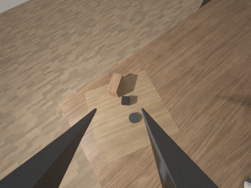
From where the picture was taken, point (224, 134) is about 32.8 centimetres away.
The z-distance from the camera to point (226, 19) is 53.7 centimetres.
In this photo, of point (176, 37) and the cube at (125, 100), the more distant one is point (176, 37).
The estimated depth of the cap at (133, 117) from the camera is 36.2 centimetres.
